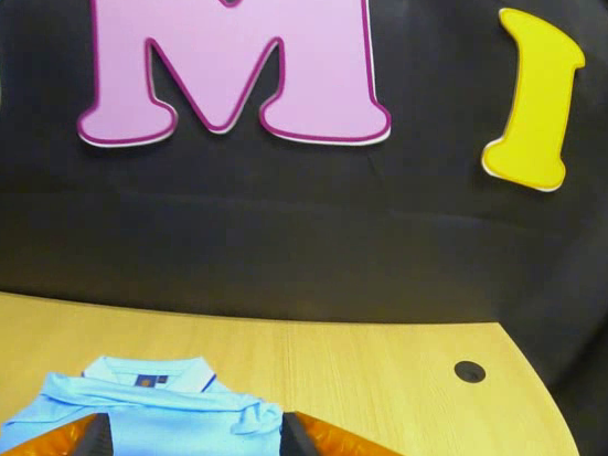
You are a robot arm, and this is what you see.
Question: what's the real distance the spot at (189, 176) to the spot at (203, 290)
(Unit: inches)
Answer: 8.1

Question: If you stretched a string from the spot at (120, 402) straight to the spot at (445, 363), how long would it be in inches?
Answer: 17.9

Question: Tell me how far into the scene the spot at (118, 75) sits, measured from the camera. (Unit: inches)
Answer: 12.9

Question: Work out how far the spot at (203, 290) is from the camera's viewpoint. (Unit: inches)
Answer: 19.9

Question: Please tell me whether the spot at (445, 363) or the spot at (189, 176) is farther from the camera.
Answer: spot at (445, 363)

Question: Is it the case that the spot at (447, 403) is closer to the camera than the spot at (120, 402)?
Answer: no

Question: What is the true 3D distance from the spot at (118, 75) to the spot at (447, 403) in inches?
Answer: 23.6

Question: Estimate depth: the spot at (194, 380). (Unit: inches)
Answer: 15.6

